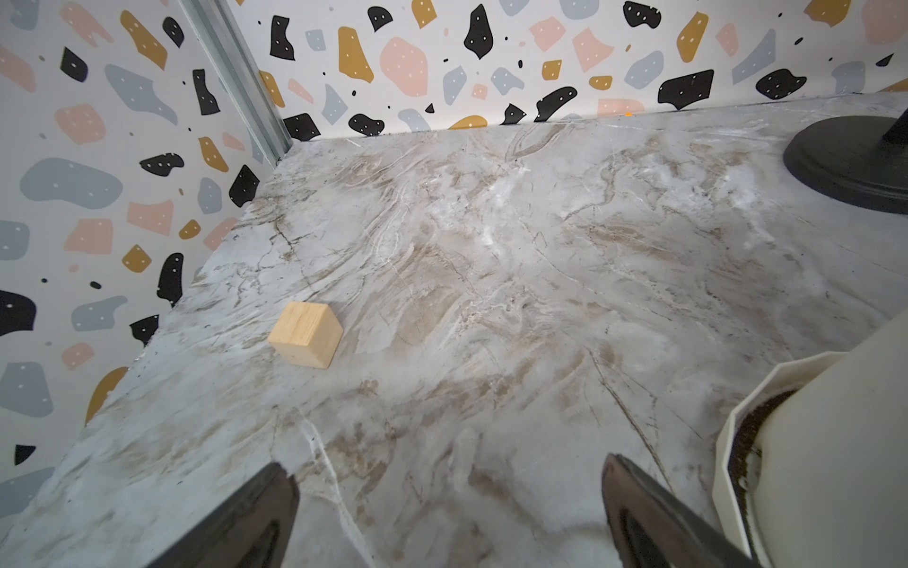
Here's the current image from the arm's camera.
**Question:** Left or right: where is the small wooden cube relative to the jaws? Format: JSON
**Answer:** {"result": "left"}

**Question:** how much further forward from the fingertips to the small wooden cube
Give it in meters. Format: JSON
**Answer:** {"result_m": 0.104}

